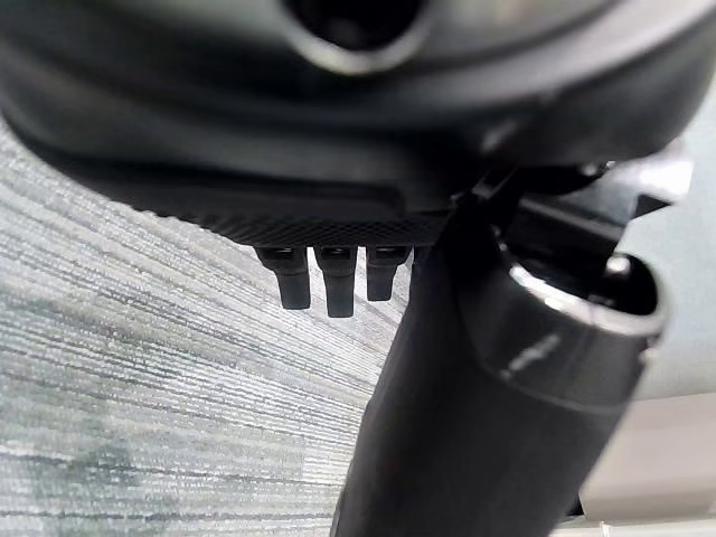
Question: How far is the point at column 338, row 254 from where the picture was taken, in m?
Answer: 0.121 m

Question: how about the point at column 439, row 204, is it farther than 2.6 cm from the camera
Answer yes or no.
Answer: Yes

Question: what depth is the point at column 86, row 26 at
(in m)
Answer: 0.037 m

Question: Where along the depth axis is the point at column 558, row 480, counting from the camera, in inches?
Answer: 2.5 in

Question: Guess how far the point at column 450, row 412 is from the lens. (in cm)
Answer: 6.6 cm

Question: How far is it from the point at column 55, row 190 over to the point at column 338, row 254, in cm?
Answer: 27.0 cm

